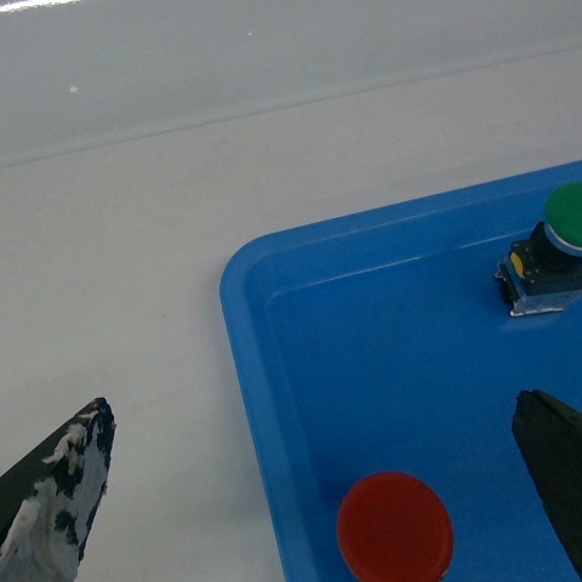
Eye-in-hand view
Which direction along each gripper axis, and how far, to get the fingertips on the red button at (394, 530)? Right by 3.0 cm, down by 7.5 cm and forward by 2.7 cm.
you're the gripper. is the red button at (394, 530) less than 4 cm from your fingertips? No.
